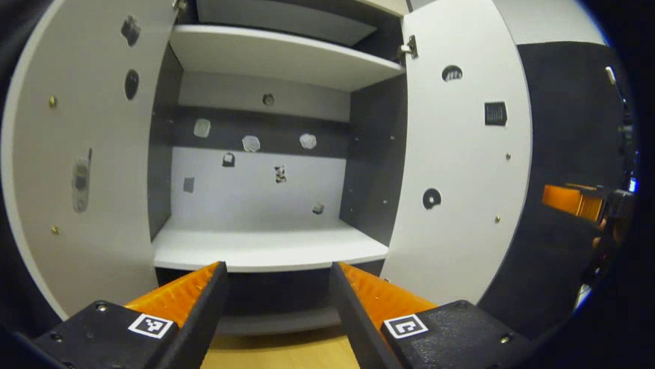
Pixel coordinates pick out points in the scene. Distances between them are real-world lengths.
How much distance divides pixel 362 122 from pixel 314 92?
165 mm

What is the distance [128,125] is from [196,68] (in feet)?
1.242

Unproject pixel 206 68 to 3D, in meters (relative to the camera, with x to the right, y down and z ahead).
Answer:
(-0.283, -0.319, 0.458)

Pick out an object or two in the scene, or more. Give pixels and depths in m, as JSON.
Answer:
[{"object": "shelves", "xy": [281, 54], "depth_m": 0.396}, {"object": "open white cabinet", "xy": [266, 248], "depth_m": 0.434}]

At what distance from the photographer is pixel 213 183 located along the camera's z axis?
1.825 feet

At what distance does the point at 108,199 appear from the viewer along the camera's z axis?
0.488 feet

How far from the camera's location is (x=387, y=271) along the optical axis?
436mm

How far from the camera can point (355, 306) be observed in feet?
0.328

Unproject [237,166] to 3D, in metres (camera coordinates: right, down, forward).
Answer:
(-0.226, -0.051, 0.573)

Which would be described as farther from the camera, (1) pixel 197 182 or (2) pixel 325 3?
(1) pixel 197 182

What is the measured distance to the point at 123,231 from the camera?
182mm

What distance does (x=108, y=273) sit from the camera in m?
0.133

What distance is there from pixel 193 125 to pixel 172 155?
0.102 metres

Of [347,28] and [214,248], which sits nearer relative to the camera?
[214,248]

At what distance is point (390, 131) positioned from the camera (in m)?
0.501

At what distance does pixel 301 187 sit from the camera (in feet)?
2.134

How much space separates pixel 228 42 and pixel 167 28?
0.416 ft

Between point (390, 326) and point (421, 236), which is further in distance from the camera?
point (421, 236)
